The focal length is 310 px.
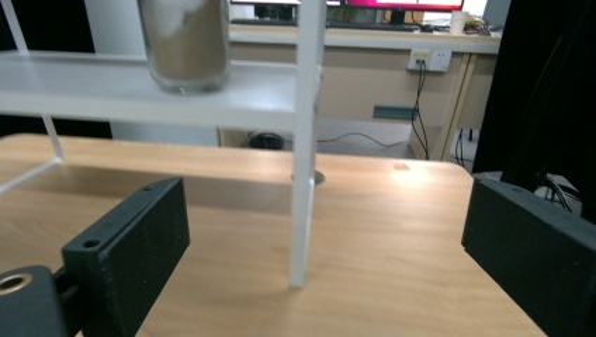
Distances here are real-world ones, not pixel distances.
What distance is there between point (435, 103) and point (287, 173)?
4.037ft

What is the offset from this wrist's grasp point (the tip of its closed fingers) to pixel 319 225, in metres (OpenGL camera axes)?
(0.018, -0.056, -0.241)

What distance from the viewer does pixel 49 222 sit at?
1.124 feet

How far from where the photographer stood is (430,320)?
0.799ft

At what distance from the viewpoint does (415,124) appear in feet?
4.984

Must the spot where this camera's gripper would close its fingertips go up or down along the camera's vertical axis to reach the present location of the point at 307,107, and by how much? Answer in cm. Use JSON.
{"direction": "up", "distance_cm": 4.6}

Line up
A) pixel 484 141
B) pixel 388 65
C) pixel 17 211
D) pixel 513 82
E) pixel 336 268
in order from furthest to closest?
pixel 388 65 > pixel 484 141 > pixel 513 82 > pixel 17 211 > pixel 336 268

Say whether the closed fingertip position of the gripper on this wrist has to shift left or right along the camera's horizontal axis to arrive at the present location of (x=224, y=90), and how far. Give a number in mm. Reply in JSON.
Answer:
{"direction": "left", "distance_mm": 67}

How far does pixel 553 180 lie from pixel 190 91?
1570 millimetres

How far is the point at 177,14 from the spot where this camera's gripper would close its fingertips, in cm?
16.8

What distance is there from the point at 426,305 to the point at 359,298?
5.7 centimetres

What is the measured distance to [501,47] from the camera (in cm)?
109.6

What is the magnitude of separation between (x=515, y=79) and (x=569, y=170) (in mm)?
431

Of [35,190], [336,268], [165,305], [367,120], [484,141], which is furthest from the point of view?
[367,120]

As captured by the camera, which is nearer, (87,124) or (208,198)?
(208,198)

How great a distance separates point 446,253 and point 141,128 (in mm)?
1763

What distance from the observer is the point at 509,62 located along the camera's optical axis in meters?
1.107

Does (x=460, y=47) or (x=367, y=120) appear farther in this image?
(x=367, y=120)

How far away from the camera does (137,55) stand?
152.8cm

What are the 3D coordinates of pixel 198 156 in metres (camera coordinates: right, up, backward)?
(-0.165, 0.022, -0.513)

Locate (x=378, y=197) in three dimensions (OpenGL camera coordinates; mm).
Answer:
(111, -37, -413)

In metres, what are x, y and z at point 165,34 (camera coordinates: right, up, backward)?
(-0.090, 0.093, -0.208)

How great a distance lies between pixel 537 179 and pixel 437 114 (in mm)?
491

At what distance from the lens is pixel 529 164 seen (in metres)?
1.169

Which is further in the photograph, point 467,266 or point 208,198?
point 208,198

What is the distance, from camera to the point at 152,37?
0.213 m

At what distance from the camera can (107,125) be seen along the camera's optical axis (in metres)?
1.590
